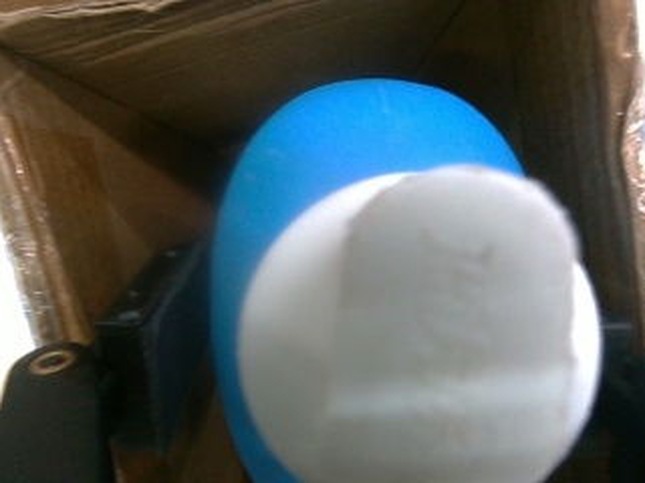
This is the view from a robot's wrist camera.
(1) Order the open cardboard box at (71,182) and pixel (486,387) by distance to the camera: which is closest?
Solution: The nearer one is pixel (486,387).
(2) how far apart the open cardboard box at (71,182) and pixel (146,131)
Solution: Looks like 3.6 cm.
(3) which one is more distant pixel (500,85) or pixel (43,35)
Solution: Pixel (500,85) is further.
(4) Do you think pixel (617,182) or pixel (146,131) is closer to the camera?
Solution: Looks like pixel (617,182).
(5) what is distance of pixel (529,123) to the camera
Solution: Looks like 8.1 cm.
